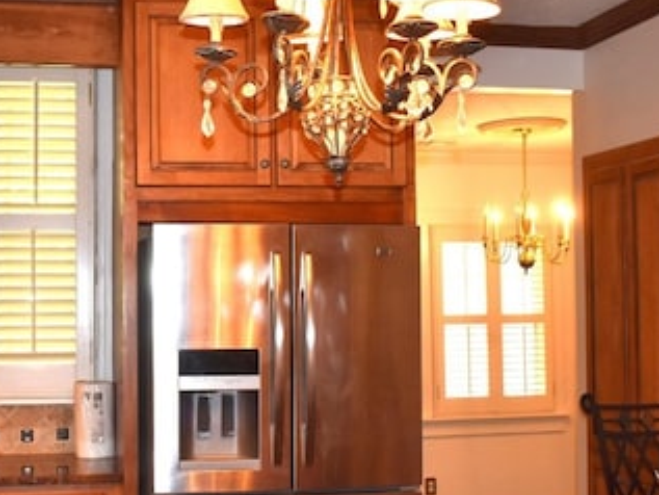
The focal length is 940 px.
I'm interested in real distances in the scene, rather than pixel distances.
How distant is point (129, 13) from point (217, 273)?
931mm

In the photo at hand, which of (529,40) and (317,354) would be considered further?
(529,40)

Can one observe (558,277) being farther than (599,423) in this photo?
Yes

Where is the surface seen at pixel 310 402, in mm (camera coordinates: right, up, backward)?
(-63, -503, -3062)

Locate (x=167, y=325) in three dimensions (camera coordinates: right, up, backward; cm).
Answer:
(-52, -25, -297)

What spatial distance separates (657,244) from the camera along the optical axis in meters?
3.68

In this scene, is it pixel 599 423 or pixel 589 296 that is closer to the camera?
pixel 599 423

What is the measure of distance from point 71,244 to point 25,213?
207 mm

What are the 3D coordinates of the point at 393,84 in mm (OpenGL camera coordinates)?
(131, 341, -2005)

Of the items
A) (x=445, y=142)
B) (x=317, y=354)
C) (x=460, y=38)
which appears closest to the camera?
(x=460, y=38)

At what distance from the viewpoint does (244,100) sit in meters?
3.14

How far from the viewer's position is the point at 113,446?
339 centimetres

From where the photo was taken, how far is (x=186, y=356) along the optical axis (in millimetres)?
2981

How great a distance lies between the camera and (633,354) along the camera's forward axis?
3.80 meters

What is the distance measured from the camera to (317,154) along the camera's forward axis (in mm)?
3253

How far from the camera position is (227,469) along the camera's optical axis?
9.79 ft

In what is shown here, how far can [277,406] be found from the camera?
3.03 metres

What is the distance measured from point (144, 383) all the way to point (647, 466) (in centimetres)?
177

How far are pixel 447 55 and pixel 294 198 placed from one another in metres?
1.34

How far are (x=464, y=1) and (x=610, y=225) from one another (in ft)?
7.14

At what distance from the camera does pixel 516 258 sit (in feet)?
22.0

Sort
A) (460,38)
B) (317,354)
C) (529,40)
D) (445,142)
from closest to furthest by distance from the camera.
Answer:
1. (460,38)
2. (317,354)
3. (529,40)
4. (445,142)

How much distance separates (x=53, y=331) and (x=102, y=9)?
1199mm
